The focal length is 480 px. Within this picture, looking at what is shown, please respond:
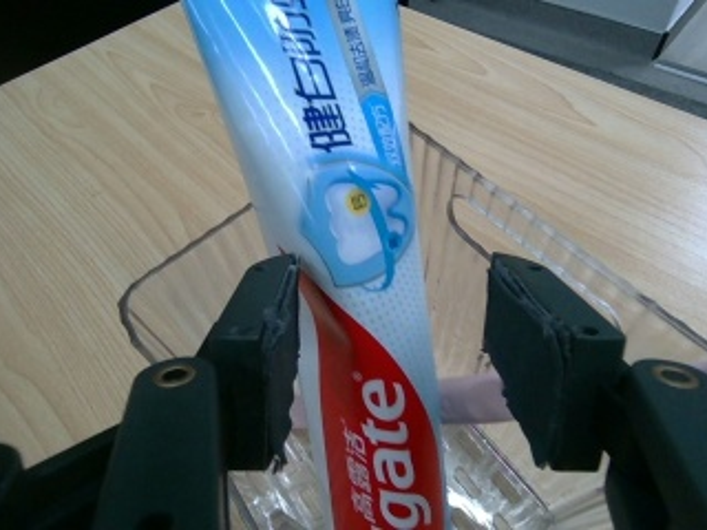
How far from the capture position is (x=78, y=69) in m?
0.387

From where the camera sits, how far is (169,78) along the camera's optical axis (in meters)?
0.368

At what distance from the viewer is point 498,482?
7.15 inches

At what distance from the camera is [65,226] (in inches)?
11.12

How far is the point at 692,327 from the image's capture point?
215mm

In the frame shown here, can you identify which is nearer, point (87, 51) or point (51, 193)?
point (51, 193)

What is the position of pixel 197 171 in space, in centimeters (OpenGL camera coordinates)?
(-9.8, 5.9, -30.2)

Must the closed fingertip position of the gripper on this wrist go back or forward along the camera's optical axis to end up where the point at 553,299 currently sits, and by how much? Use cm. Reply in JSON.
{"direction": "back", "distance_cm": 3.2}

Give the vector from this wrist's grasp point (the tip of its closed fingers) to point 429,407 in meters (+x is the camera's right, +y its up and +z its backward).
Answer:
(0.009, -0.027, -0.001)

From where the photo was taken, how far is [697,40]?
134.4 cm

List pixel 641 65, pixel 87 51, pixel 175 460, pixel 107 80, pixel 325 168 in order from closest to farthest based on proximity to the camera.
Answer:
pixel 175 460
pixel 325 168
pixel 107 80
pixel 87 51
pixel 641 65

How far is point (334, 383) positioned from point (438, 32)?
34.5 cm

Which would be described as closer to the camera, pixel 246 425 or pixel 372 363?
pixel 246 425

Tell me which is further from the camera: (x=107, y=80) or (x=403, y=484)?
(x=107, y=80)

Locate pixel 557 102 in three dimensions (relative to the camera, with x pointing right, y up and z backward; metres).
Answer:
(0.134, 0.107, -0.314)

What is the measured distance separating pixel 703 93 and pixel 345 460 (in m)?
1.520

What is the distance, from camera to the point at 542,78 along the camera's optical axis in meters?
0.331

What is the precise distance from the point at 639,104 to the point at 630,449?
1.016 ft

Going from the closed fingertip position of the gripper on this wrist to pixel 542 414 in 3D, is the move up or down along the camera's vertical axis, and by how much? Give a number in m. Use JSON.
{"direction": "down", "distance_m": 0.017}

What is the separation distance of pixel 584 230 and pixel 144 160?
0.885ft

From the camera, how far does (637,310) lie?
0.220 meters

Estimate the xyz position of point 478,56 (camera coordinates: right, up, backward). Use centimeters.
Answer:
(9.2, 15.4, -35.3)

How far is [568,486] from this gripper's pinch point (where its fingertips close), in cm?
12.4

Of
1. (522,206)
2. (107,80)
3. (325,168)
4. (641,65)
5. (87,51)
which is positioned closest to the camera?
(325,168)

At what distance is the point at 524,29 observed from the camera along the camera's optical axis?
147.5 cm

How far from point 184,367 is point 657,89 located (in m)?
1.533

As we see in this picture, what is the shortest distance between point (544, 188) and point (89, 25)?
1.889ft
